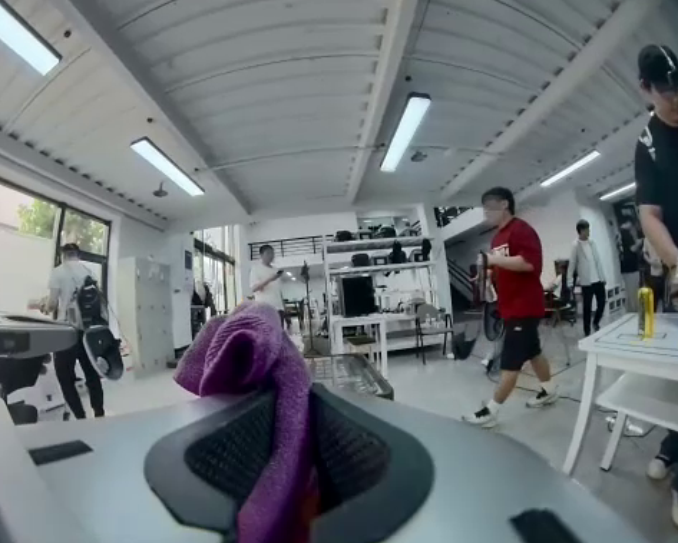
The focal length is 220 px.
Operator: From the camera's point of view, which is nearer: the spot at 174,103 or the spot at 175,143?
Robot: the spot at 174,103
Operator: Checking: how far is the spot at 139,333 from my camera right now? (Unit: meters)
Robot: About 2.33 metres from the camera.
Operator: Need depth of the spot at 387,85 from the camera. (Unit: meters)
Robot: About 1.61 metres from the camera.
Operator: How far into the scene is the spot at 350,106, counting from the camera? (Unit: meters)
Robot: I'd say 2.03 metres.
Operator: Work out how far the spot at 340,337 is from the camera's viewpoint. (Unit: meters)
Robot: It's 2.48 metres away.
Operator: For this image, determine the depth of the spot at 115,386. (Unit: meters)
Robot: It's 1.72 metres away.
